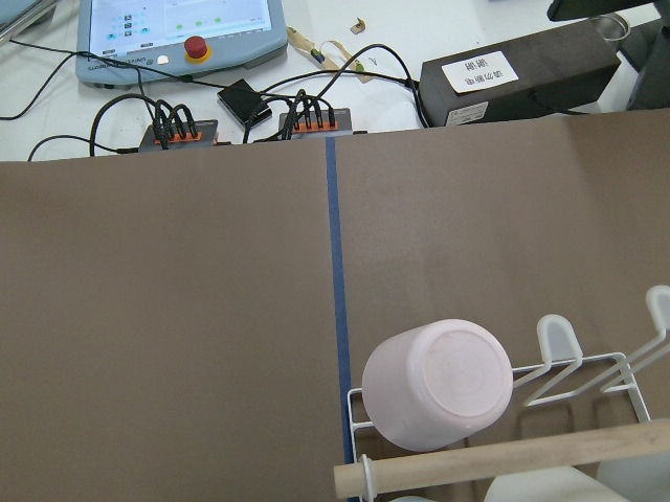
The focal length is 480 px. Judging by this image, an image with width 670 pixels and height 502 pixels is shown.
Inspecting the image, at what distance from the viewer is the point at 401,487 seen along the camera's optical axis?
8.43 inches

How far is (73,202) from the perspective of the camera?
490 mm

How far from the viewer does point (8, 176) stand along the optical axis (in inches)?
19.93

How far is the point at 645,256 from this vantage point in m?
0.440

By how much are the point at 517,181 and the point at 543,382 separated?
19.4cm

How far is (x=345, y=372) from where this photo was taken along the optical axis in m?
0.408

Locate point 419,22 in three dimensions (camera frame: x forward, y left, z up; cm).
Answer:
(71.7, -12.3, 33.7)

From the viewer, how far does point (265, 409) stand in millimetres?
398

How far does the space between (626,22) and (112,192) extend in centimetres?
66.8

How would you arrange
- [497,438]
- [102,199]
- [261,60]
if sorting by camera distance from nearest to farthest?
[497,438] < [102,199] < [261,60]

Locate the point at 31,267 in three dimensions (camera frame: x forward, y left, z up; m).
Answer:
(0.462, 0.291, -0.017)

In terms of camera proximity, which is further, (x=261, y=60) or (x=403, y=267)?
(x=261, y=60)

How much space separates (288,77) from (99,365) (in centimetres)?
45.2

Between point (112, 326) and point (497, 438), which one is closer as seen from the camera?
point (497, 438)

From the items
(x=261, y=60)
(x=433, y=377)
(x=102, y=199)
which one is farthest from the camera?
(x=261, y=60)

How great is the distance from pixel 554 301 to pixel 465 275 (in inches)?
3.12

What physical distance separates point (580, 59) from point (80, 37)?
2.221 ft

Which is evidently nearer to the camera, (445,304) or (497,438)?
(497,438)

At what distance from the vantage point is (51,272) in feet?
1.504

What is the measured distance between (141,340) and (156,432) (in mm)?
81

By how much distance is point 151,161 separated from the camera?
1.662 ft

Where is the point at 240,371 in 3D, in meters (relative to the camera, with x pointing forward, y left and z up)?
(0.412, 0.082, -0.104)

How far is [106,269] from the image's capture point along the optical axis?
45.8 centimetres
